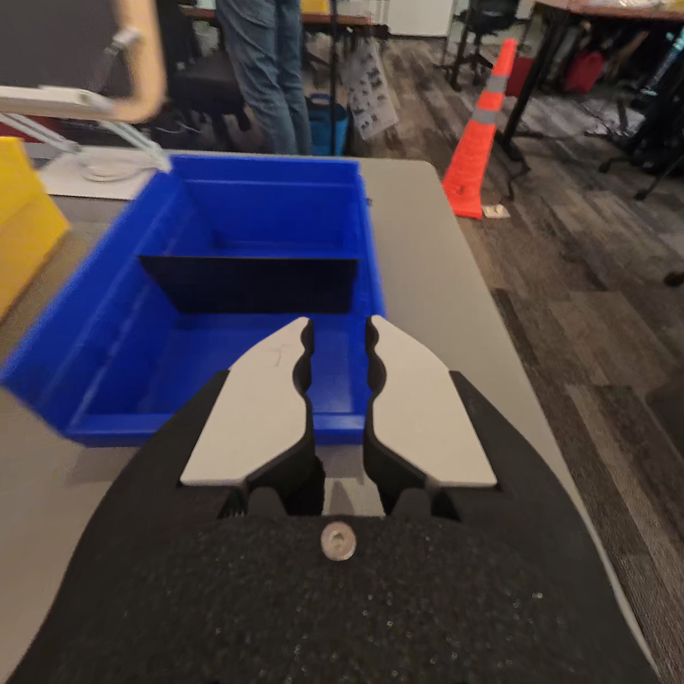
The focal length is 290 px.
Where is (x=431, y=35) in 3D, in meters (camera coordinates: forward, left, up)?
(4.851, -1.521, 5.176)

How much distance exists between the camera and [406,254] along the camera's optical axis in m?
0.39

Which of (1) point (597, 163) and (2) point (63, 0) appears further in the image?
(1) point (597, 163)

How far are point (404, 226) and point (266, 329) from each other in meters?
0.27

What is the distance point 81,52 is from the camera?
1.023ft

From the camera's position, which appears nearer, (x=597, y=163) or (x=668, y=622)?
(x=668, y=622)

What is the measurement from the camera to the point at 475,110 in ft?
4.64

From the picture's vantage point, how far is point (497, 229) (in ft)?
5.39

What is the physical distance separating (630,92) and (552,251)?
12.504ft

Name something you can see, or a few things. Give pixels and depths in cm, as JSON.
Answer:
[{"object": "blue bin", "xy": [111, 333], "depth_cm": 22.2}]

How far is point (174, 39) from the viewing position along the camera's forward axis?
133.7cm

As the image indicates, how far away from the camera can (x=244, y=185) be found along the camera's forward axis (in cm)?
33.6

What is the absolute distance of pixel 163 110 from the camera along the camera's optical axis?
93.87 inches

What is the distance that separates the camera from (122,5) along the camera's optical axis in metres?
0.30

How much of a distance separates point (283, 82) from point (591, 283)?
67.89 inches

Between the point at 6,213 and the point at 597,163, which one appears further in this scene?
the point at 597,163

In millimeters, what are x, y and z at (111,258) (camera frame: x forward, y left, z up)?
(227, 182, 66)

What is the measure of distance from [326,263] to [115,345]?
0.600 feet
